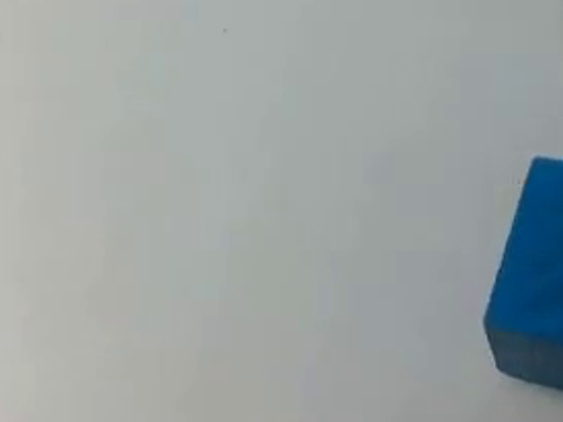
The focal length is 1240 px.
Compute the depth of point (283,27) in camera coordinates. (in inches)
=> 17.4in
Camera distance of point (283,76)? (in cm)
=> 43.2cm
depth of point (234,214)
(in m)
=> 0.415m
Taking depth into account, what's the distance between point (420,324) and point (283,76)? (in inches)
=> 4.1in
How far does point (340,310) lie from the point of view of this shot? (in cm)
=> 39.1cm
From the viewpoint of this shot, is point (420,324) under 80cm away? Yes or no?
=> Yes
